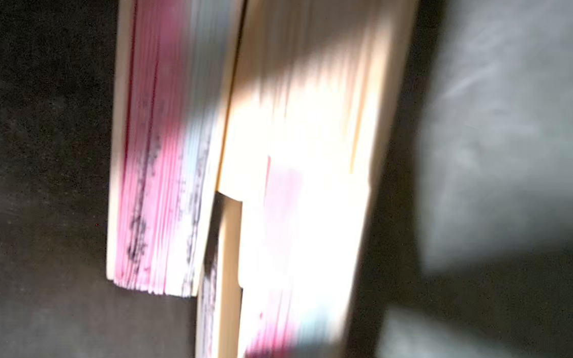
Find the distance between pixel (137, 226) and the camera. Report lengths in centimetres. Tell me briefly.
Relative to the camera, pixel (137, 226) sits at a depth of 10.9 centimetres.
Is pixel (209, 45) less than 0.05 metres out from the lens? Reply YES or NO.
NO.
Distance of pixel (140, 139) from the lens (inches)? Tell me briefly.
Pixel (140, 139) has a depth from the camera of 4.1 inches.
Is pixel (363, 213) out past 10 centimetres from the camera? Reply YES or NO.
NO.
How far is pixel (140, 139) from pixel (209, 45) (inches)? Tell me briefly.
distance from pixel (140, 139) to pixel (209, 45) is roughly 1.3 inches
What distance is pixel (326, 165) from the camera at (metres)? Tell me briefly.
The z-distance from the camera to pixel (326, 165) is 0.074 metres.
